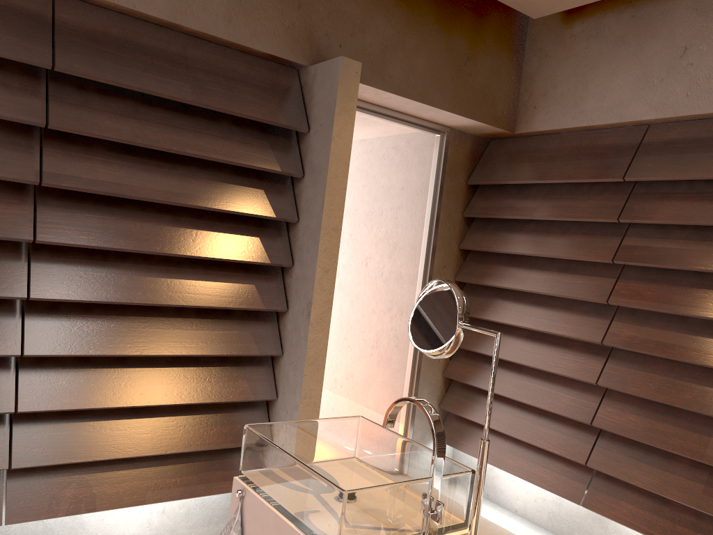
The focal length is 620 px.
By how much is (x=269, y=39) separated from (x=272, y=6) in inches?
5.2

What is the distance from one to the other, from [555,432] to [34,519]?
2.28m

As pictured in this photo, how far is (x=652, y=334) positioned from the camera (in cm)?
270

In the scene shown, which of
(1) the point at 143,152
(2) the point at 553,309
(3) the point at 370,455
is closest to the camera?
(3) the point at 370,455

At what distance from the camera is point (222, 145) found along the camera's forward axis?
2.40 meters

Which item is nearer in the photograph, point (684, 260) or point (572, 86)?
point (684, 260)

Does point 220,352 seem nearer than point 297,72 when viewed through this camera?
Yes

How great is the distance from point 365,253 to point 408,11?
47.4 inches

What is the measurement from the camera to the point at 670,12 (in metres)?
2.78

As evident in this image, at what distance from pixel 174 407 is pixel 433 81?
1.95m

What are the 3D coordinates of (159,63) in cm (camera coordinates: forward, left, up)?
(227, 72, 75)

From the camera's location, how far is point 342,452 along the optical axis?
5.21 feet

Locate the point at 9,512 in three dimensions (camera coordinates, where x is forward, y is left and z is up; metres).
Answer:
(2.06, 1.16, -0.82)

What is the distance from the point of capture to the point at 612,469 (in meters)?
2.76

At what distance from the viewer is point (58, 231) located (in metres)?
2.08

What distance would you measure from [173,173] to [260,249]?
0.46 meters

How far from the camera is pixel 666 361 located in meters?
2.68

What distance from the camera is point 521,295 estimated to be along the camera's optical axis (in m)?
3.33

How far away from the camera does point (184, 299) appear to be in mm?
2345

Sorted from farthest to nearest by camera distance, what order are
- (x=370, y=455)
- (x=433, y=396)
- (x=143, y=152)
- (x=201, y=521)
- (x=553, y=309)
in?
(x=433, y=396) > (x=553, y=309) > (x=201, y=521) > (x=143, y=152) > (x=370, y=455)

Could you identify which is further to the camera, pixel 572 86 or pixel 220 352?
pixel 572 86

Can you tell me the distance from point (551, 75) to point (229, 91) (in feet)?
5.88

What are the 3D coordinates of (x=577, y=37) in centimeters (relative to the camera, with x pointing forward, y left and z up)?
(317, -113, 118)
